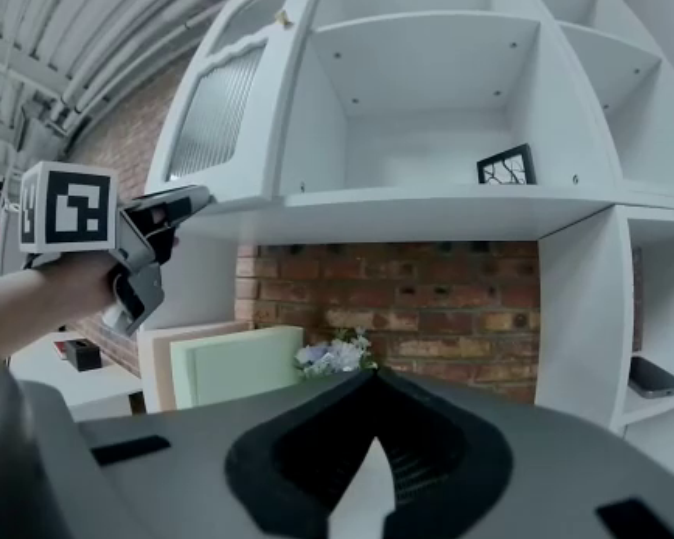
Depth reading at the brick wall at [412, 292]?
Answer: roughly 19 inches
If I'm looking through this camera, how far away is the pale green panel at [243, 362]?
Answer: roughly 14 inches
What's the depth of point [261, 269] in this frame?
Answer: roughly 25 inches
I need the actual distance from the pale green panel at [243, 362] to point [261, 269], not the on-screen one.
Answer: roughly 13 inches
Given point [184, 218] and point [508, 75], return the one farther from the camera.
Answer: point [508, 75]
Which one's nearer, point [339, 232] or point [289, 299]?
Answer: point [339, 232]
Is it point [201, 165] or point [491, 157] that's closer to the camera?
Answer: point [201, 165]
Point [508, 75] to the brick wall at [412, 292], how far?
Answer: roughly 20 inches
